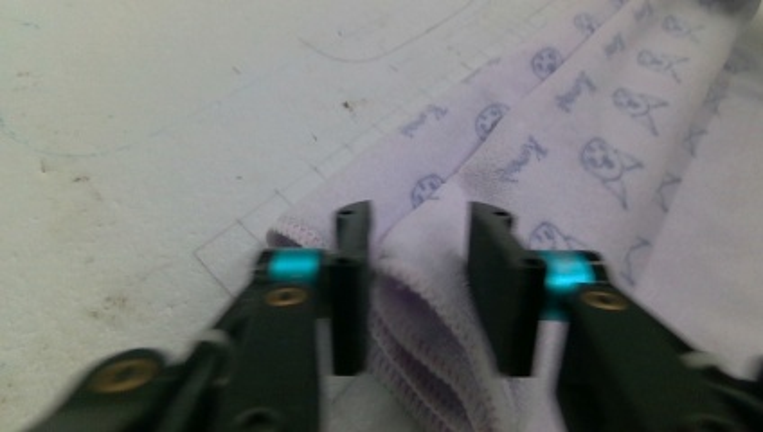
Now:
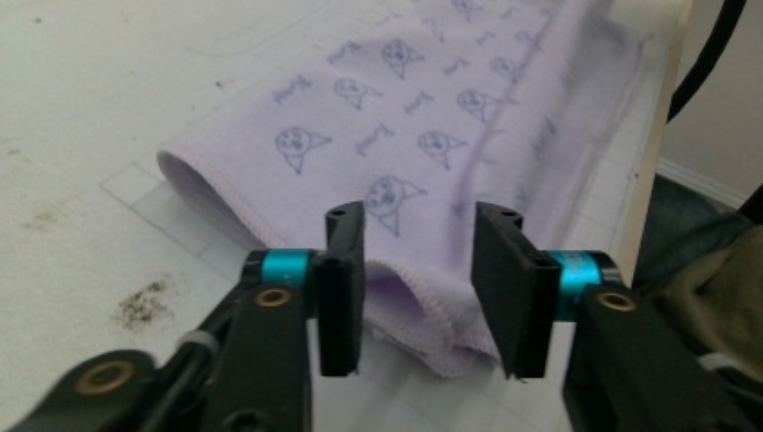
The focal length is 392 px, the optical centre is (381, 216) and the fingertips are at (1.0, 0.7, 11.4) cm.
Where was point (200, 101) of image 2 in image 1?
[323, 129]
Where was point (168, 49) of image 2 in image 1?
[280, 41]
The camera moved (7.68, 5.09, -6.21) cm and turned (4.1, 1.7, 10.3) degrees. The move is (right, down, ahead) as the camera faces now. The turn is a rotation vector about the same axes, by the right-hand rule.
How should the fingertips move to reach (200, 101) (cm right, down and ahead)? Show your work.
In image 1: (323, 129)
Lens distortion: small
Corrected for the turn = (323, 129) rotated by (-4.1, -1.7, -10.3) degrees = (300, 170)
Shift in x = 300 - 200 = 100 px
Pixels from centre = 300 - 381 = -81 px
Depth = (focal length · move right - pixels from centre · move ahead) / shift = (392 · 7.68 - (-81) · (-6.21)) / 100 = (3010.56 - 503.01) / 100 = 2507.55 / 100 = 25.1 cm
Right of the camera = (x - centre x) · depth / focal length = (200 - 381) · 25.1 / 392 = -11.6 cm
Down from the camera = (y - centre y) · depth / focal length = (101 - 216) · 25.1 / 392 = -7.4 cm
From the fingertips = (right, down, depth) - fingertips = (-11.6, -7.4, 25.1) - (1.0, 0.7, 11.4) = (-12.6, -8.1, 13.7) cm
Between the fingers? no
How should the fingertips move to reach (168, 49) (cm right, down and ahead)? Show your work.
In image 1: (280, 41)
Lens distortion: small
Corrected for the turn = (280, 41) rotated by (-4.1, -1.7, -10.3) degrees = (244, 93)
Shift in x = 244 - 168 = 76 px
Pixels from centre = 244 - 381 = -137 px
Depth = (focal length · move right - pixels from centre · move ahead) / shift = (392 · 7.68 - (-137) · (-6.21)) / 76 = (3010.56 - 850.77) / 76 = 2159.79 / 76 = 28.4 cm
Right of the camera ≈ -15.6 cm
Down from the camera ≈ -12.2 cm
From the fingertips = (right, down, depth) - fingertips = (-15.6, -12.2, 28.4) - (1.0, 0.7, 11.4) = (-16.6, -12.9, 17.0) cm
Between the fingers? no
